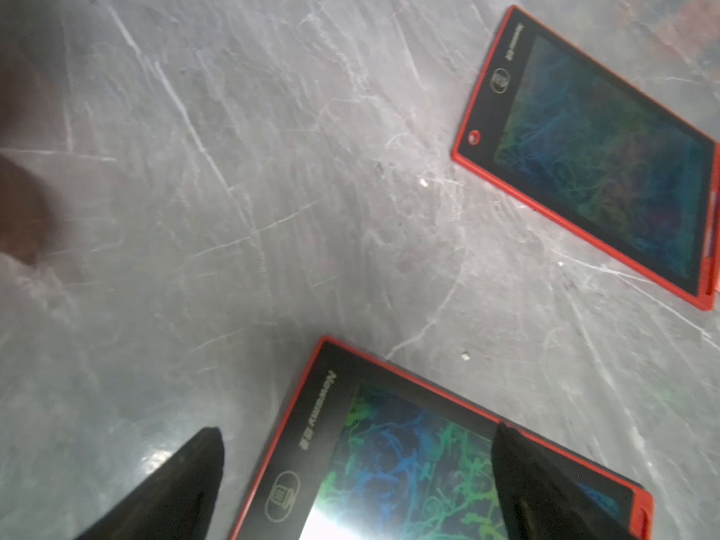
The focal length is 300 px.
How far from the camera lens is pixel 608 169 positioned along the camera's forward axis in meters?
0.22

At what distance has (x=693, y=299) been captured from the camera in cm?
21.5

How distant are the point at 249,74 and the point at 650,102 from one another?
318 millimetres

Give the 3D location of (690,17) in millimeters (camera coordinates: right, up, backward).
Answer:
(321, 229, -285)

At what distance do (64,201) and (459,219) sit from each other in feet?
0.71

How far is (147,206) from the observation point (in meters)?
0.16

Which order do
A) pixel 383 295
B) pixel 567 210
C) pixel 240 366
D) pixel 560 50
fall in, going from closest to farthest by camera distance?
pixel 240 366, pixel 383 295, pixel 567 210, pixel 560 50

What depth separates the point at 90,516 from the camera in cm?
13.0

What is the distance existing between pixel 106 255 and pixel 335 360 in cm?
12.4

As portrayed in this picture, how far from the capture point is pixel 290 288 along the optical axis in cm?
16.6

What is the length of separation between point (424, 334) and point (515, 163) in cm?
13.0

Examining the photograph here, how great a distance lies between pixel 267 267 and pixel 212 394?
0.07 metres

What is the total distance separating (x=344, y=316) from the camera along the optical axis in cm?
16.9

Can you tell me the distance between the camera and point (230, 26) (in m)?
0.19

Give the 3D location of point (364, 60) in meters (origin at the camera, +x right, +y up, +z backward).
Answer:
(0.003, 0.132, -0.204)

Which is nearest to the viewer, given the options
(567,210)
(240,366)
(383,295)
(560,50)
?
(240,366)

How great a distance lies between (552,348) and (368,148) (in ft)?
0.55

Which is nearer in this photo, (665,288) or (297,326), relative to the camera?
(297,326)

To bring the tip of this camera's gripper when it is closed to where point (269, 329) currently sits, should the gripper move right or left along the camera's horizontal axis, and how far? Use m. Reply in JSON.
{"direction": "left", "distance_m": 0.050}

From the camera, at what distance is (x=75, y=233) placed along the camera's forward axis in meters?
0.15

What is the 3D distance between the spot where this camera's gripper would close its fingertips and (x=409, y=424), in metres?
0.08

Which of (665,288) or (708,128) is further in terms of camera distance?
(708,128)

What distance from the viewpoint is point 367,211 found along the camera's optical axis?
184 mm

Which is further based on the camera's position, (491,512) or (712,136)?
(712,136)

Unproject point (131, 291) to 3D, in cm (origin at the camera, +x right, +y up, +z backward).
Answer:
(-11.2, -1.0, -15.1)

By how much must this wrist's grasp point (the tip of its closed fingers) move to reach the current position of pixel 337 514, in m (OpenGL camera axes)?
(-0.013, -0.061, -0.052)

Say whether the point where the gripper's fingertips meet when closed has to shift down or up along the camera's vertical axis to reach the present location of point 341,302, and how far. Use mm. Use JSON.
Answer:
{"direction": "up", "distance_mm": 33}
